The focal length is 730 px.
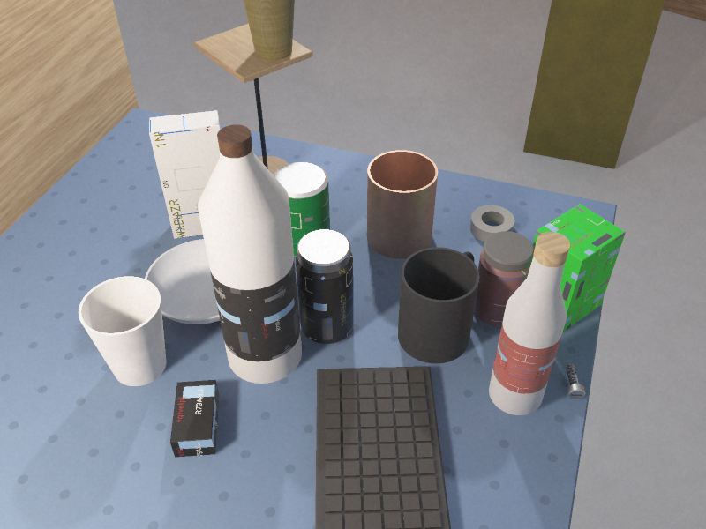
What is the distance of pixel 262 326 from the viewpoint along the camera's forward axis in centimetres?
77.2

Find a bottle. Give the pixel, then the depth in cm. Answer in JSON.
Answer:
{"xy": [531, 331], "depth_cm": 71.1}

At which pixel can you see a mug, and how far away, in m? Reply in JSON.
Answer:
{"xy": [437, 319], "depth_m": 0.805}

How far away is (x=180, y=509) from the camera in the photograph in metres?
0.729

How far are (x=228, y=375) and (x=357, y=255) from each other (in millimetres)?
252

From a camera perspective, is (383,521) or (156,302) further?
(156,302)

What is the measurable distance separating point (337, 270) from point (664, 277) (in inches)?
64.45

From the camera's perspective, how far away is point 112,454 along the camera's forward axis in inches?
30.48

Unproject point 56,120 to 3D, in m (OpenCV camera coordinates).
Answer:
(-0.438, -0.213, 1.079)

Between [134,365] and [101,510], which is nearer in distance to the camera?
[101,510]

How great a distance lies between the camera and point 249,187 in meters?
0.668

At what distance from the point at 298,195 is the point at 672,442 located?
1284 millimetres

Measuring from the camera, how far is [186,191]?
967mm

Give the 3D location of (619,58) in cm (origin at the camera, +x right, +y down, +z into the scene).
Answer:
(82.4, -63.6, 225.6)

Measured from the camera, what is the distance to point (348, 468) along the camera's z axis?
2.433 ft

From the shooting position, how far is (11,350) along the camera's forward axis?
0.877m

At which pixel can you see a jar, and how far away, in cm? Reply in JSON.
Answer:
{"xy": [325, 286], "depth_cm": 80.4}

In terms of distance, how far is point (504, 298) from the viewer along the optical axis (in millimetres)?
857

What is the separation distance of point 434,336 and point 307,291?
15.2cm
